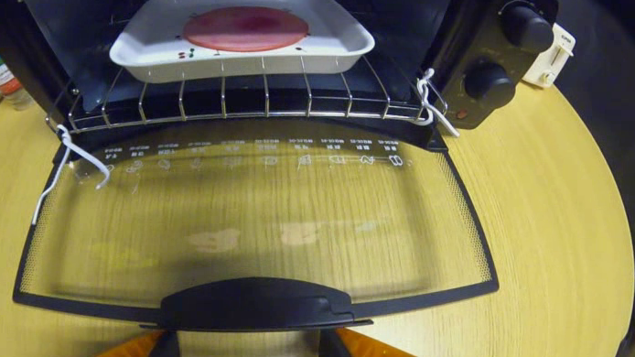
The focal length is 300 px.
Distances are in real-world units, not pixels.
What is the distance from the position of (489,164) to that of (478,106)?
0.077 m

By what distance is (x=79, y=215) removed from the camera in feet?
0.518

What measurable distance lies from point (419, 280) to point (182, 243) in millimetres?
152

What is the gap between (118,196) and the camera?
0.171 metres

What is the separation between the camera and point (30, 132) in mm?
188

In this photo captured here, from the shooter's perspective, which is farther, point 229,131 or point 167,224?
point 229,131

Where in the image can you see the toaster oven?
[483,69]

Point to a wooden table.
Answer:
[552,238]

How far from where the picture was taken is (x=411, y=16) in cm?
18.4

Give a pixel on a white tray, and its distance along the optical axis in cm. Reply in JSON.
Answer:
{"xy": [241, 65], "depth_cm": 15.6}

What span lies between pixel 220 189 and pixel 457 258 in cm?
17.2

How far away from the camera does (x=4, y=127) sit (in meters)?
0.186

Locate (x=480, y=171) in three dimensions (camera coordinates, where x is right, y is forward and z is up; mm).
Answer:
(147, 240, 12)

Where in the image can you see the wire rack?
[241, 105]

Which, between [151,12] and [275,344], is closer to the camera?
[275,344]

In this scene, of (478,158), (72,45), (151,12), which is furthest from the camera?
(478,158)

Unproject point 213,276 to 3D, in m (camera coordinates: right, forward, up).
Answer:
(-0.058, 0.155, -0.064)

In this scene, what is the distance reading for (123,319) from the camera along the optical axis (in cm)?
12.7

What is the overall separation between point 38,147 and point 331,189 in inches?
10.07

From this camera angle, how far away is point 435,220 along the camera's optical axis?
203 millimetres

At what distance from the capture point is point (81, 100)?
0.160m
